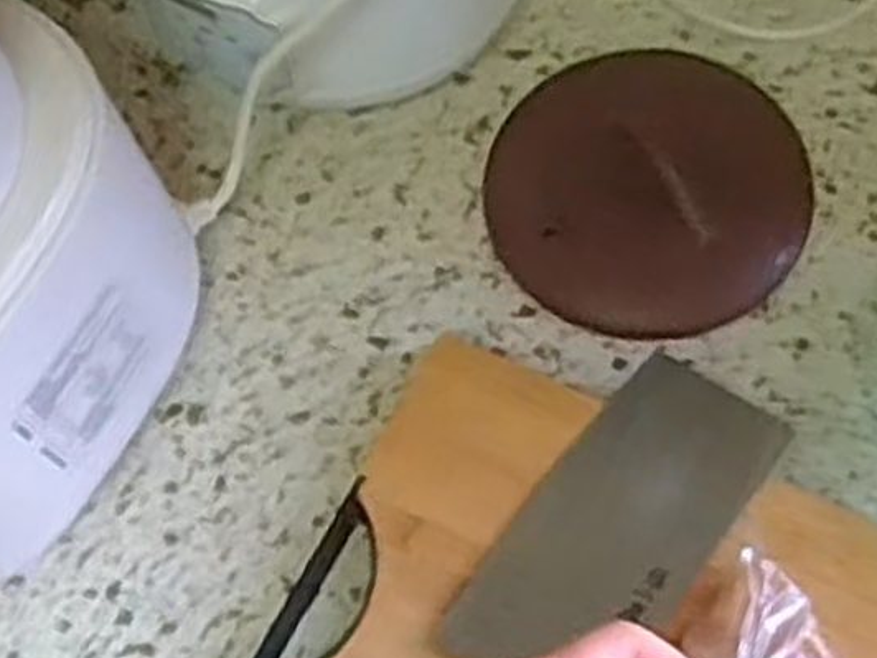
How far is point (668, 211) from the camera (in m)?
0.655
